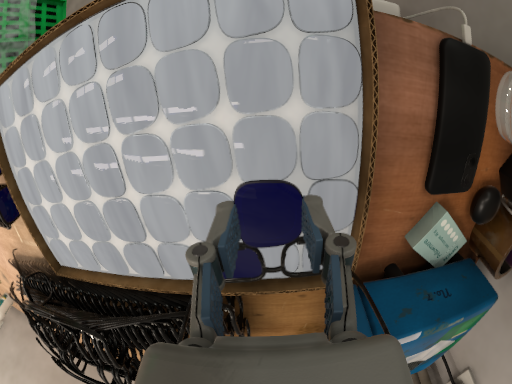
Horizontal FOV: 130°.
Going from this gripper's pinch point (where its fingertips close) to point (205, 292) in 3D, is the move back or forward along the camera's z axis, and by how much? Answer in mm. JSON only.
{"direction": "back", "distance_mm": 54}

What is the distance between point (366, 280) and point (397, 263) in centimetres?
4.5

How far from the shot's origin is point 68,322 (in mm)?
171

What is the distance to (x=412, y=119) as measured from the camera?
0.156m

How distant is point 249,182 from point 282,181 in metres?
0.019

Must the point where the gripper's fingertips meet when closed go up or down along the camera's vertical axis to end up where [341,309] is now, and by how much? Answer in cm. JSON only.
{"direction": "down", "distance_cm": 2.0}

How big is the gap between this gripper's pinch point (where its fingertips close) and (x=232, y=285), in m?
0.117

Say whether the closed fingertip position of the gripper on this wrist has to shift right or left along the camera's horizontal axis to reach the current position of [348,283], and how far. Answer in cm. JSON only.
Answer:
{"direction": "right", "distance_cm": 3.0}

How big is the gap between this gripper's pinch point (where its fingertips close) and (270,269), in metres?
0.087

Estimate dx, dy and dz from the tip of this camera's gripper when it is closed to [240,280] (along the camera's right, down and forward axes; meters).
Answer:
(-0.024, 0.066, 0.076)

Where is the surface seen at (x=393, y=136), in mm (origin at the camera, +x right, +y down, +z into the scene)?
(118, -47, 165)

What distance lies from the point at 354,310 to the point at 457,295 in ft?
0.715

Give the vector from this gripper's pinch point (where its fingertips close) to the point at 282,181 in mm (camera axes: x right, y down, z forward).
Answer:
(7, -27, -3)

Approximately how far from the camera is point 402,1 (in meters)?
0.363

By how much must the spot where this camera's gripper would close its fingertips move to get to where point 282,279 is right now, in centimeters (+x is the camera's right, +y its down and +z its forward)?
(1.8, 6.9, 8.4)

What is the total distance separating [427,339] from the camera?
149 mm

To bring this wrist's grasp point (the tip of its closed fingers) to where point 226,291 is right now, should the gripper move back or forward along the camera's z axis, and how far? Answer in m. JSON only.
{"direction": "forward", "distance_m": 0.077}

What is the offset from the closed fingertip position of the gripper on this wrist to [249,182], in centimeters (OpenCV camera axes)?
(-1.3, -2.7, -0.2)
